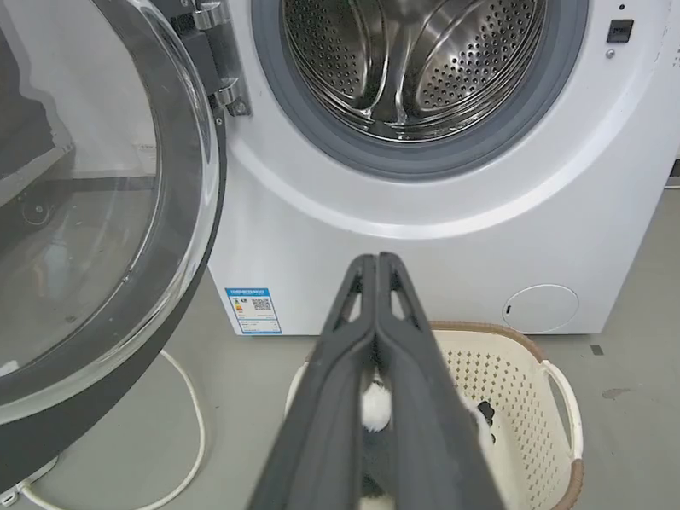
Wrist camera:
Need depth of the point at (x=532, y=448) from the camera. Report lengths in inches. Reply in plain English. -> Looking through the camera, the point at (x=532, y=448) is about 18.8 in away.
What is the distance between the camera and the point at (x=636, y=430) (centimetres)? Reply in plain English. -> The point at (x=636, y=430) has a depth from the camera of 54.0 cm.
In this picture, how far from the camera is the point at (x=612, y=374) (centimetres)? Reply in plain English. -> The camera is separated from the point at (x=612, y=374) by 60.7 cm.
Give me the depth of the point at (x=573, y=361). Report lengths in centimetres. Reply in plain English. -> In camera coordinates, the point at (x=573, y=361) has a depth of 63.8 cm.
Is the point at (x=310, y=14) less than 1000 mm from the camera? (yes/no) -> yes
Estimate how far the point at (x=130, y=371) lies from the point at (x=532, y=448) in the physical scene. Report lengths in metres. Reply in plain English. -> Between the point at (x=532, y=448) and the point at (x=130, y=371), the distance is 0.442 m.
